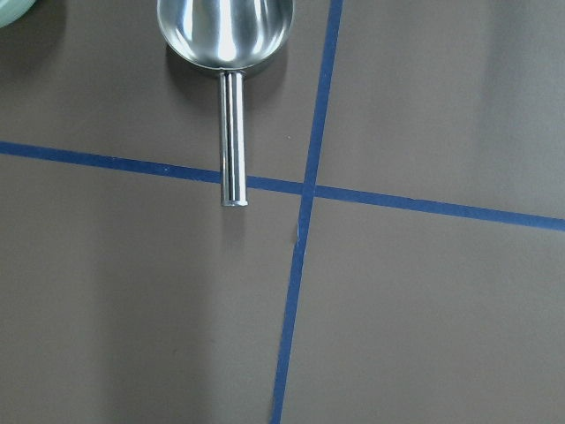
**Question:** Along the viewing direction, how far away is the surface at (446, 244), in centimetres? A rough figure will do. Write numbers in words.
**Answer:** thirty-five centimetres

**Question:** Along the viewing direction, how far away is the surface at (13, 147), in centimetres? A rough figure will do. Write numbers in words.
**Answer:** thirty-three centimetres

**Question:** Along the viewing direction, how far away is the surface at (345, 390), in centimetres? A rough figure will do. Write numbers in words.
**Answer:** thirty-six centimetres

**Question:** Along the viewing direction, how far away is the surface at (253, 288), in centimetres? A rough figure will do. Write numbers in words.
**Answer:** thirty-four centimetres

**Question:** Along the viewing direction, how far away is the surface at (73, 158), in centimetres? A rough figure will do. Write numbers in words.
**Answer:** thirty-three centimetres

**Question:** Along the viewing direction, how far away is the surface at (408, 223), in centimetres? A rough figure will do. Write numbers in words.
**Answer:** thirty-five centimetres

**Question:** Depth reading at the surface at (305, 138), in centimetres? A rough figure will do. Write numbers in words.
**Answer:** thirty-four centimetres

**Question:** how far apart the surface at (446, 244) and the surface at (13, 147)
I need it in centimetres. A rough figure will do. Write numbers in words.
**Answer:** thirty-seven centimetres

